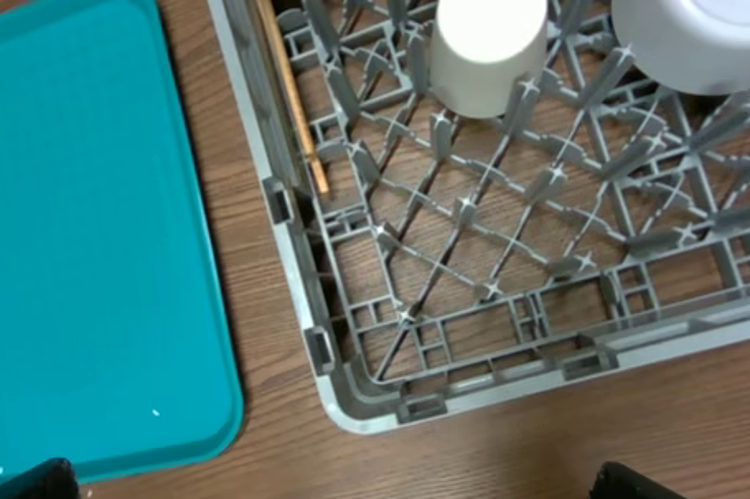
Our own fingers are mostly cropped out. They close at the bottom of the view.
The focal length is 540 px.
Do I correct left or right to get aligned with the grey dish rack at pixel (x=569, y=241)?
Right.

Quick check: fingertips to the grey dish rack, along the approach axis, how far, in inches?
Around 11.5 inches.

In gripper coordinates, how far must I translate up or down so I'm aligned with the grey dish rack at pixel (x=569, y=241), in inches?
Down: 2.1 inches.

